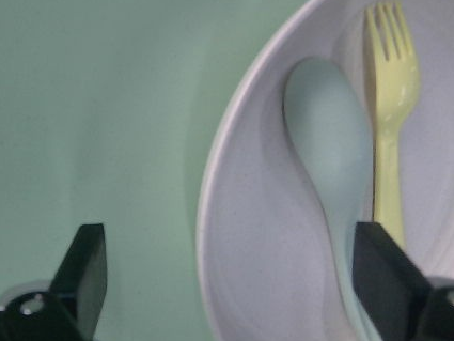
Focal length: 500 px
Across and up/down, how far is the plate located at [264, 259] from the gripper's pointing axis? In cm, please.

Right: 1.8 centimeters; down: 3.0 centimeters

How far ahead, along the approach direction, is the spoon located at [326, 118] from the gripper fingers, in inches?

1.5 inches

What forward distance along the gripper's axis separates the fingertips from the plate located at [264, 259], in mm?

48 millimeters

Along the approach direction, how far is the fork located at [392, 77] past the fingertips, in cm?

5.5 centimeters

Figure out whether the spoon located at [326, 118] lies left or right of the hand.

Right

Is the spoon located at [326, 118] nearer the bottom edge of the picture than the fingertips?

No

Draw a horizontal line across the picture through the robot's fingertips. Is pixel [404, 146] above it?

Yes

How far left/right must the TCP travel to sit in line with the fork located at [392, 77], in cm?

Right: 6.8 centimeters

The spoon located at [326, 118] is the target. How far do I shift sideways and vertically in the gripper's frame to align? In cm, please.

Right: 3.8 centimeters; up: 3.3 centimeters

